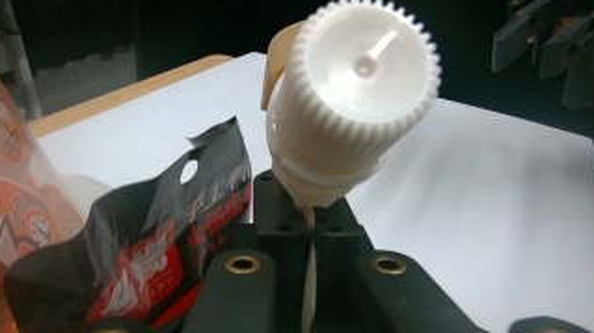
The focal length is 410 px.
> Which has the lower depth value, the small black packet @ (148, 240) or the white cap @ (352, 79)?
white cap
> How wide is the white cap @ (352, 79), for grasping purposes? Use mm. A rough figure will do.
25
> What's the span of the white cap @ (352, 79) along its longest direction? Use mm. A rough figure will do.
41
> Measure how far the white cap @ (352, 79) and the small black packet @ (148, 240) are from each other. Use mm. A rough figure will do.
75
